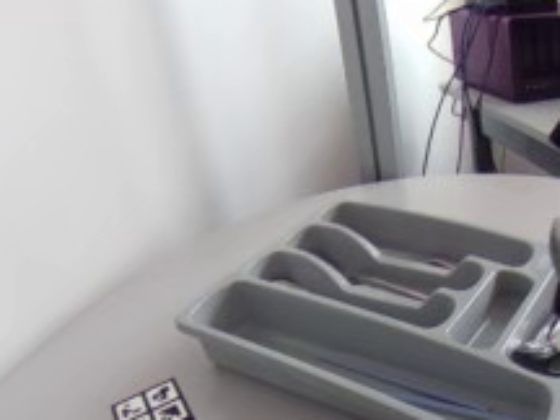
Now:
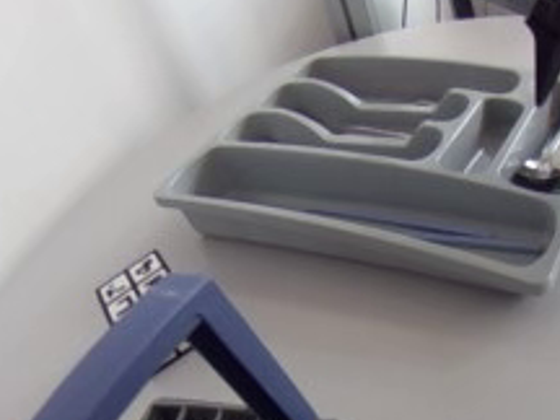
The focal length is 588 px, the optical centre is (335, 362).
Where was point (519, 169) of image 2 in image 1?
[522, 348]
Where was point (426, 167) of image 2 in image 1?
[436, 336]
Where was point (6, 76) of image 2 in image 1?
[46, 164]
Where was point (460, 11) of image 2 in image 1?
[480, 157]
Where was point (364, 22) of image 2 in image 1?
[388, 154]
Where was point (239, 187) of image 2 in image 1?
[255, 323]
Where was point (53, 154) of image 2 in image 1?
[78, 249]
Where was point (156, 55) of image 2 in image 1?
[189, 167]
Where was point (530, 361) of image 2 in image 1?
out of view
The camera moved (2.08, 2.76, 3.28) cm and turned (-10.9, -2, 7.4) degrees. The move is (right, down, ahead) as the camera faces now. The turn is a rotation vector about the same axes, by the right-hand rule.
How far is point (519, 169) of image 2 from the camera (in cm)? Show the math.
Same point in image 1: (522, 348)
Lens distortion: too large to triangulate
Depth by eye ≈ 44.5 cm
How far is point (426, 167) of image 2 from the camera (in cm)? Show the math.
Same point in image 1: (436, 336)
Lens distortion: too large to triangulate
Depth by eye ≈ 43.5 cm
